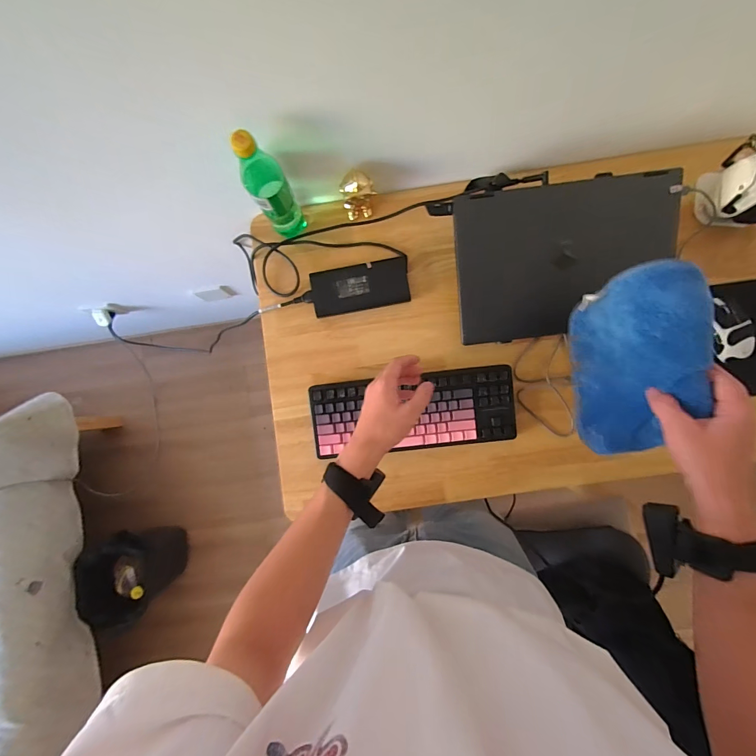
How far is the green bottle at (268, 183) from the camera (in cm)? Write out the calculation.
Edges: (231, 134), (302, 232)
Real span ≈ 19.5 cm
Span in the image = √((302 − 231)² + (232 − 134)²) = 121 px
Focal length ≈ 360 px
Distance = focal length × real span / span in the image = 360 × 19.5 / 121 = 58.0 cm
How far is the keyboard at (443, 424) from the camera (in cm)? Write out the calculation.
Edges: (311, 423), (514, 401)
Real span ≈ 37.3 cm
Span in the image = √((514 − 311)² + (423 − 401)²) = 204 px
Distance = focal length × real span / span in the image = 360 × 37.3 / 204 = 65.8 cm
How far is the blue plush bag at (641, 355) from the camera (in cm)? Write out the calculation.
Edges: (642, 263), (642, 452)
Real span ≈ 23.6 cm
Span in the image = 452 − 263 = 189 px
Distance = focal length × real span / span in the image = 360 × 23.6 / 189 = 45.0 cm
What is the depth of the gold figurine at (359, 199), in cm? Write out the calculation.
Edges: (355, 169), (355, 221)
Real span ≈ 9.5 cm
Span in the image = 221 − 169 = 52 px
Distance = focal length × real span / span in the image = 360 × 9.5 / 52 = 65.8 cm
